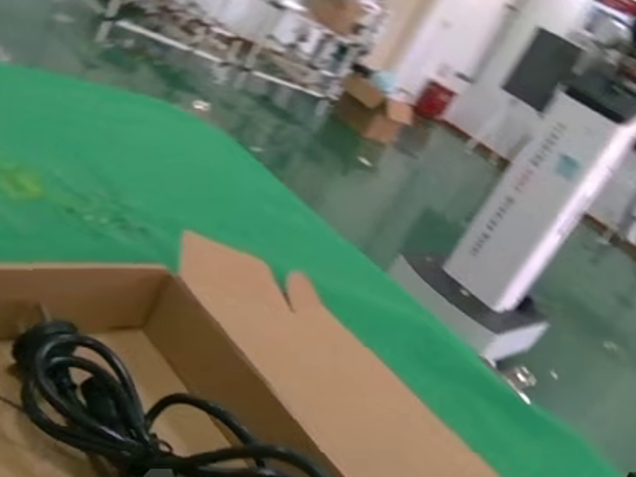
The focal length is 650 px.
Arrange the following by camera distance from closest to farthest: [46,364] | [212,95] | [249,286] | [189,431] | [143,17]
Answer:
1. [46,364]
2. [189,431]
3. [249,286]
4. [212,95]
5. [143,17]

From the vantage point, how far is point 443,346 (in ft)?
2.335

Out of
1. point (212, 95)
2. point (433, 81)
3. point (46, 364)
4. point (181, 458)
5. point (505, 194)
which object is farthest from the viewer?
point (433, 81)

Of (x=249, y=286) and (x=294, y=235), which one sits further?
(x=294, y=235)

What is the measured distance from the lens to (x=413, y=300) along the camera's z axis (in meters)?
0.782

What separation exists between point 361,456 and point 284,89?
537.0 cm

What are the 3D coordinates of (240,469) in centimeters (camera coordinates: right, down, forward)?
(-4.0, 11.8, 33.4)

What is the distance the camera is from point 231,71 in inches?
202.98

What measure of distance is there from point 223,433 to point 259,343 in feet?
0.226

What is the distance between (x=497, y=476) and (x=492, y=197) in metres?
2.030

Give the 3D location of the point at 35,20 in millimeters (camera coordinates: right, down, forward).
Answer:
(-1751, -1353, 4011)

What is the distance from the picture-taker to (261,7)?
200.50 inches

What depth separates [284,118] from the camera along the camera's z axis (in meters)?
4.800

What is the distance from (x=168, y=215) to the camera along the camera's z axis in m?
0.671

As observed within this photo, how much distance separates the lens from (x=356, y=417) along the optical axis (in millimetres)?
484

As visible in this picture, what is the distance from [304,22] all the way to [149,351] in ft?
16.394

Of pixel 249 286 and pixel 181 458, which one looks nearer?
pixel 181 458

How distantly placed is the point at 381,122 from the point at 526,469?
518.9 centimetres

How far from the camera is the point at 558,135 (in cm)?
231.6

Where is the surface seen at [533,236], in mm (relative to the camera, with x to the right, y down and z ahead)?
(811, -6, 2380)

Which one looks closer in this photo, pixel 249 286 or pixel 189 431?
pixel 189 431

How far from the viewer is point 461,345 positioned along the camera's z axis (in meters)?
0.734

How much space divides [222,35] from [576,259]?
3.381m
